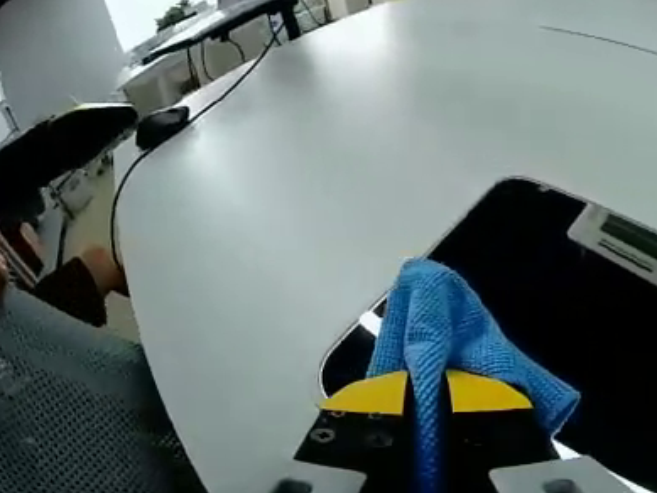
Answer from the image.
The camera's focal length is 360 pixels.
Judge whether point [200, 230] lies more than 40cm away from the camera. (Y/N) N
farther from camera: point [320, 2] than point [151, 407]? (Y/N) Y
What's the depth to point [220, 0], in cm? Digits only. 79.0
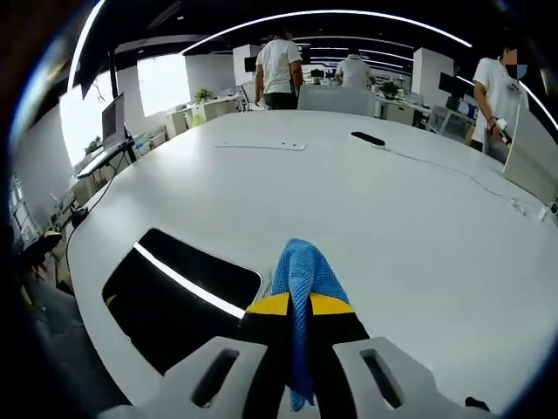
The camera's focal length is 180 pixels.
Judge whether point [350, 141] lies more than 90cm away from the camera. (Y/N) N
farther from camera: point [385, 90] than point [365, 245]? (Y/N) Y
What's the depth to point [298, 166], in cm? Digits only. 36.8
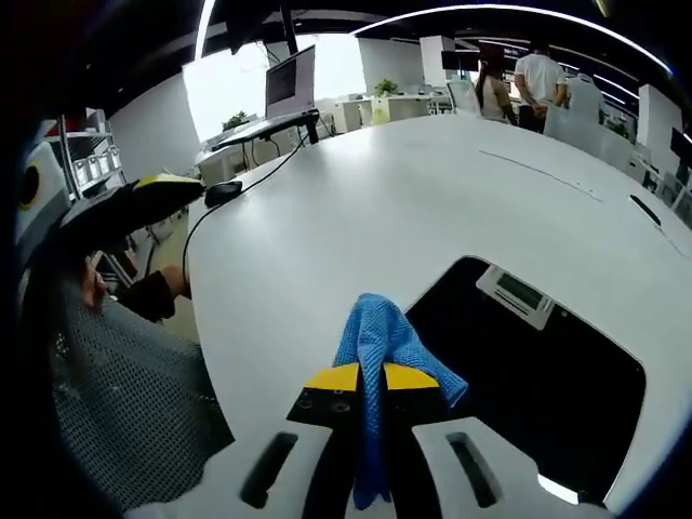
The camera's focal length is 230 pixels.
Judge whether point [527, 234] lies more than 10cm away from the camera. (Y/N) Y
farther from camera: point [332, 185] than point [227, 315]? (Y/N) Y
What's the depth to point [350, 406], in cm? Digits only. 6.8
